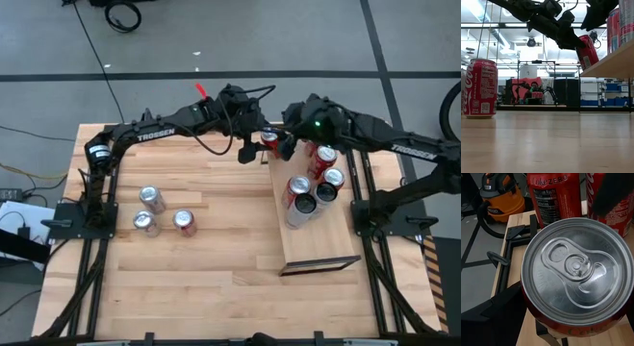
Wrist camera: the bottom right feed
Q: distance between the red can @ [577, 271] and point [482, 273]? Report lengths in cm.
170.7 centimetres.
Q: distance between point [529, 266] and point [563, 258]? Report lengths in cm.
1.8 centimetres.
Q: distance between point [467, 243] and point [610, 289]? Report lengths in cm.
224.8 centimetres.
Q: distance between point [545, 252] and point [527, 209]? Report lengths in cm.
214.7 centimetres.
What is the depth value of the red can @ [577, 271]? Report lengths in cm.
8.0 centimetres.
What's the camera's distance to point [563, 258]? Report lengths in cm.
8.2 centimetres.
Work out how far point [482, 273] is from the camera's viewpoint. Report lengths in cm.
164.4 centimetres.
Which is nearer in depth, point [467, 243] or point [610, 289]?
Point [610, 289].
